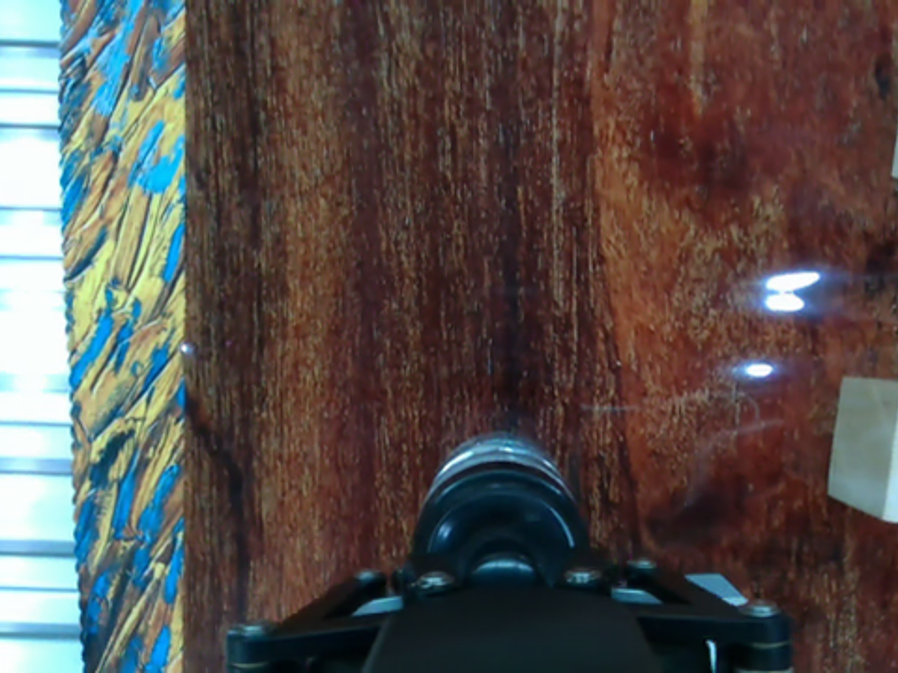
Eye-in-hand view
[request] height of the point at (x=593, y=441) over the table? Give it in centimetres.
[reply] Approx. 0.0 cm.
